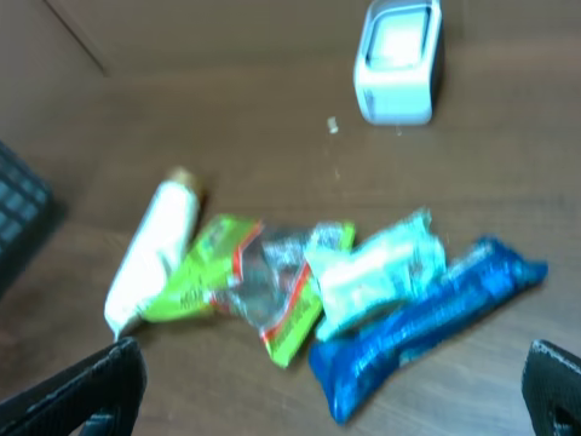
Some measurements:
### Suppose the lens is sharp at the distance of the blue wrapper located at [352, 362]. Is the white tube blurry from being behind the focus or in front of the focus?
behind the focus

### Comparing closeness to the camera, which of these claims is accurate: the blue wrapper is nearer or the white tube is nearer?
the blue wrapper is nearer

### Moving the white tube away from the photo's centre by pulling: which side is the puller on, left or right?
left

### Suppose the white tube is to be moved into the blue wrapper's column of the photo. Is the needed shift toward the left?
no

